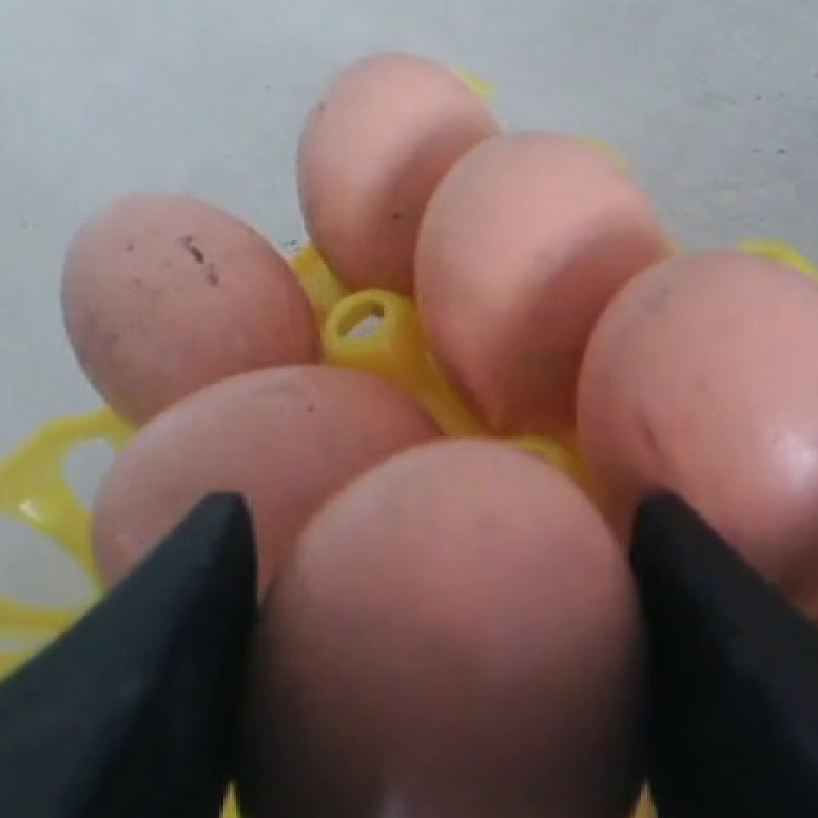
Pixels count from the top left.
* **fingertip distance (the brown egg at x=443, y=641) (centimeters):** 3.3
